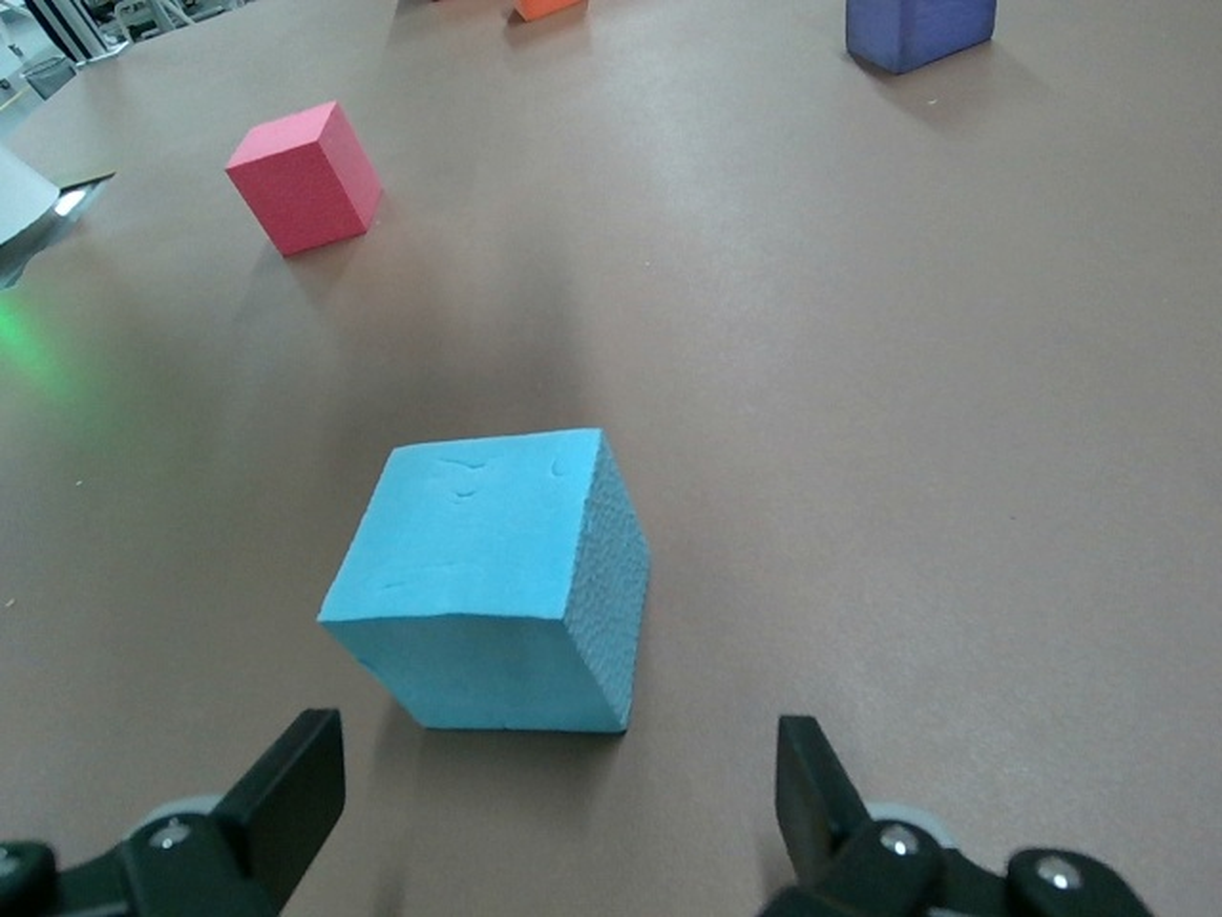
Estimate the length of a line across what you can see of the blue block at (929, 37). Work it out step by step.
True span ≈ 7.6 cm
Endpoints: (848, 37), (990, 37)
Span in pixels = 990 − 848 = 142 px
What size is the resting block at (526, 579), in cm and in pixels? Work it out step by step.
True span ≈ 8.7 cm
Endpoints: (337, 575), (647, 582)
Span in pixels = √((647 − 337)² + (582 − 575)²) = 310 px
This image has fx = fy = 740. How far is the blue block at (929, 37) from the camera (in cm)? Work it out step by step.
Depth = focal length × true span / span in pixels = 740 × 7.6 / 142 = 39.6 cm
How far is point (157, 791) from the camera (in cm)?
22.3
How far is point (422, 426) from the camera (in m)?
0.31
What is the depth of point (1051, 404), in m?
0.24
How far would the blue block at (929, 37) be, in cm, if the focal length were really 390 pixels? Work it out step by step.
Depth = focal length × true span / span in pixels = 390 × 7.6 / 142 = 20.9 cm
